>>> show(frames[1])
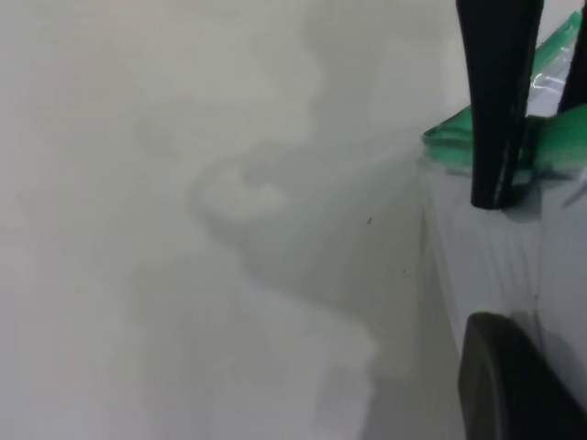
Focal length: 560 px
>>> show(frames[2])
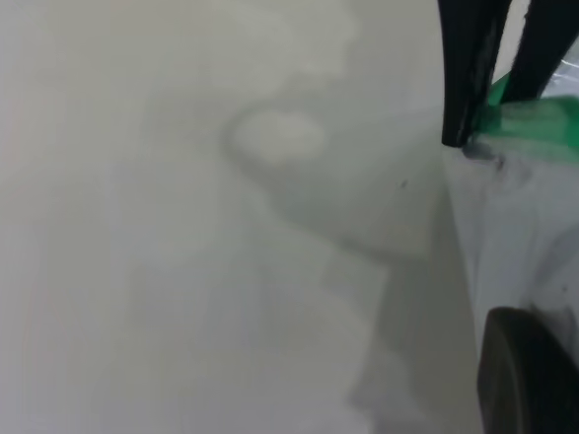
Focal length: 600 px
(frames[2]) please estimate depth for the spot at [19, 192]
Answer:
29.7 centimetres
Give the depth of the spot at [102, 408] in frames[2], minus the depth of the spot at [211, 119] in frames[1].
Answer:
-6.2 centimetres
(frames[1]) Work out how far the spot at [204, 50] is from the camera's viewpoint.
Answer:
33.9 centimetres
